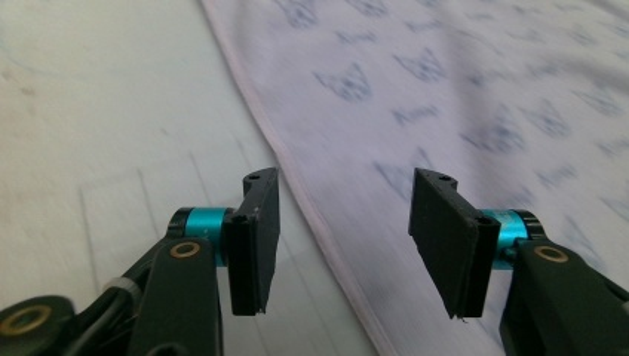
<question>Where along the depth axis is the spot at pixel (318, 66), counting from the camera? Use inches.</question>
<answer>6.8 in</answer>
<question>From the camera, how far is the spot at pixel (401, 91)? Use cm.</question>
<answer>17.5 cm</answer>
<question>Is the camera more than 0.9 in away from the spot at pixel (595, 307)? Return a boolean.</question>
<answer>True</answer>
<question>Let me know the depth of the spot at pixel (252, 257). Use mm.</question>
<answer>71 mm</answer>
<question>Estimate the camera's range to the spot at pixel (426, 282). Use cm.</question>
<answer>12.0 cm</answer>
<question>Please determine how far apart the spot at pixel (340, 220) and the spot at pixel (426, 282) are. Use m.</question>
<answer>0.039 m</answer>
